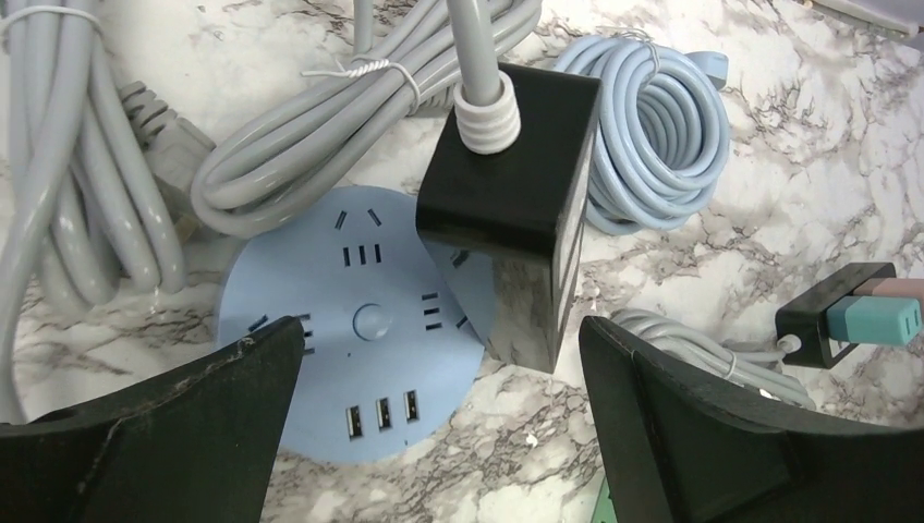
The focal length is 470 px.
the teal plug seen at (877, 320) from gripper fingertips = 360 mm
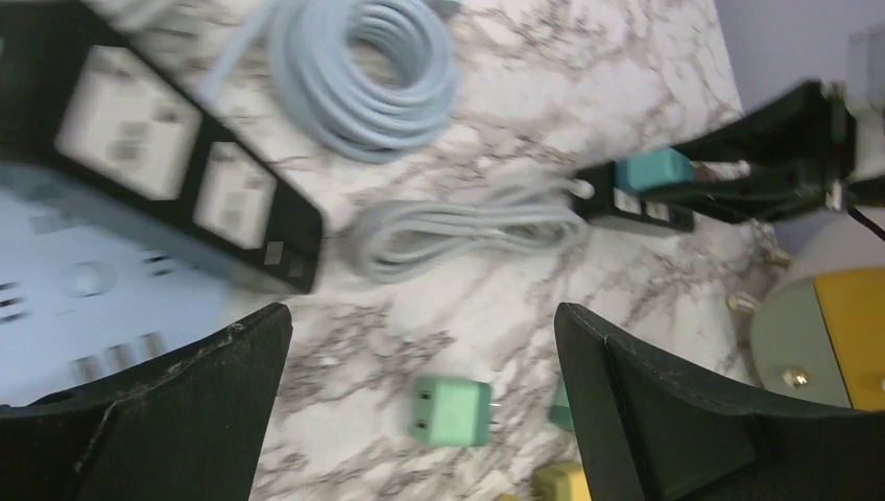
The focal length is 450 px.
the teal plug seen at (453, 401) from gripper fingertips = 156 mm
